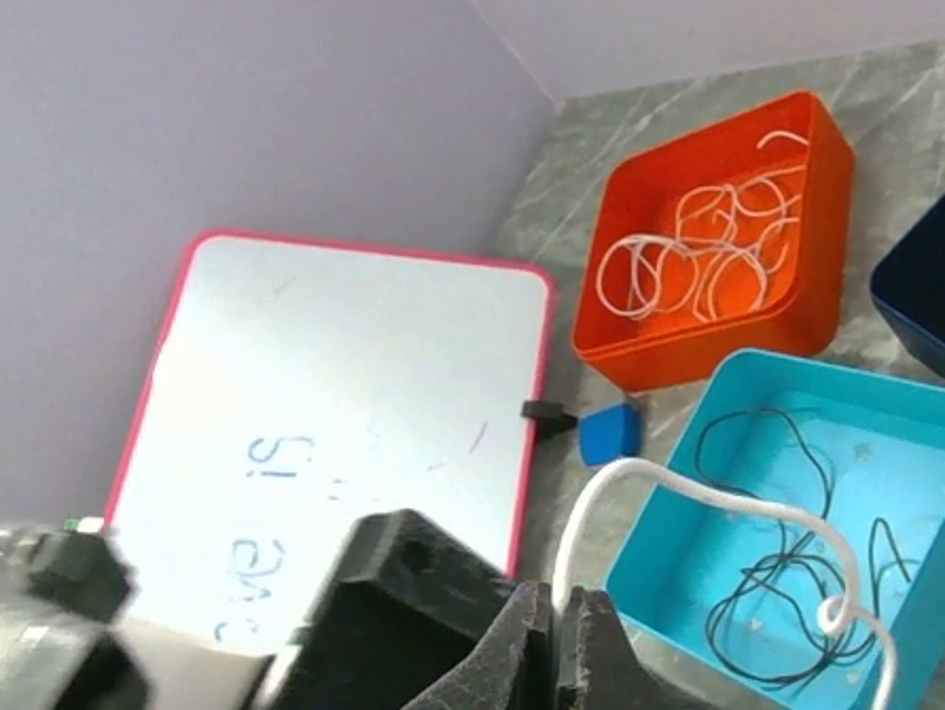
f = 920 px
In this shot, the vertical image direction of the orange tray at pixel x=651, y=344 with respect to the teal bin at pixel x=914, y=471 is up.
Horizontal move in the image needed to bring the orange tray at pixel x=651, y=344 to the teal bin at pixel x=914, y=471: right.
